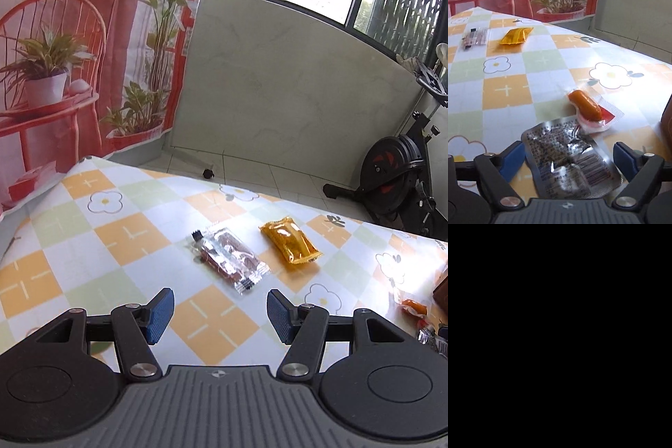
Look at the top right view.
What's the range from the camera to the silver packet at (569, 159)? Answer in centimetres. No need to be exact. Tell me briefly.
Answer:
Its depth is about 16cm.
How far back from the lens is the spot at pixel (508, 49)? Answer in centimetres. No need to be exact. Tell me briefly.
Answer:
It's roughly 29cm from the lens.
Guess how far the spot at pixel (452, 9) is from the lens. Answer in centimetres. No need to be exact. Tell me briefly.
Answer:
Its depth is about 73cm.
